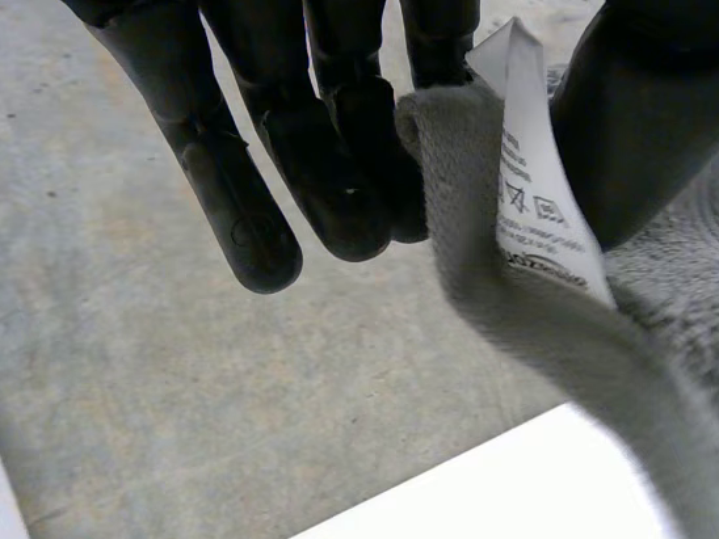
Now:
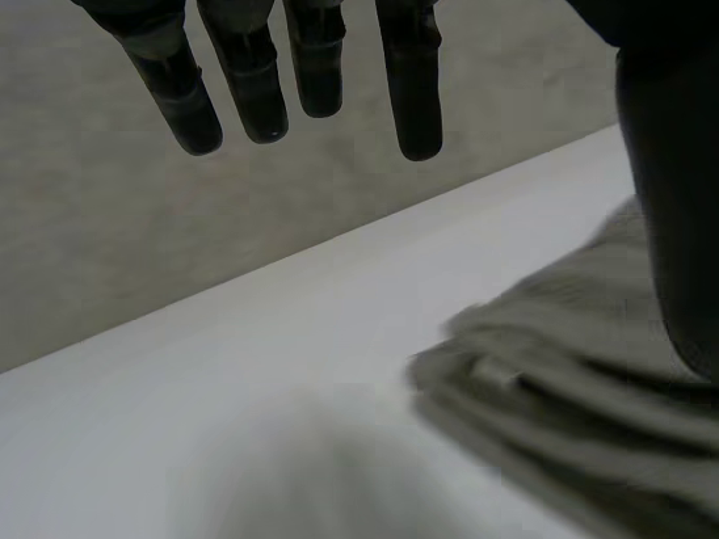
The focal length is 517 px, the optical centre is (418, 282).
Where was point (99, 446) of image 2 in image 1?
out of view
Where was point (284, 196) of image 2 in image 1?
[458, 396]
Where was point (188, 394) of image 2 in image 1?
out of view
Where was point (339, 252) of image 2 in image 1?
[515, 454]
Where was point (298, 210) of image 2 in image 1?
[470, 409]
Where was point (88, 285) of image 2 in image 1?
[293, 486]
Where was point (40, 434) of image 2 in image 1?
out of view
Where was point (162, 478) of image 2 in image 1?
out of view
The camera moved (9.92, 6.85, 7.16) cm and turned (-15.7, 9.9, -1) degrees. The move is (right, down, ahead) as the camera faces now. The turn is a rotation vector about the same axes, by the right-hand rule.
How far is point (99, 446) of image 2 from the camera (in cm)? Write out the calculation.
Match in image 1: out of view, so can't triangulate
Depth by eye ≈ 35.5 cm
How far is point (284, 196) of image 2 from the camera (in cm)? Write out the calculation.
Match in image 1: (458, 396)
Lens distortion: small
With the camera's turn undone = (458, 396) rotated by (15.7, -9.9, 1) degrees = (367, 252)
Parallax in x = 367 - 284 = 83 px
Pixels from centre = 367 - 418 = -51 px
Depth = (focal length × move right - pixels from centre × move ahead) / parallax = (517 × 9.92 - (-51) × 7.16) / 83 = (5128.64 - (-365.16)) / 83 = 5493.8 / 83 = 66.2 cm
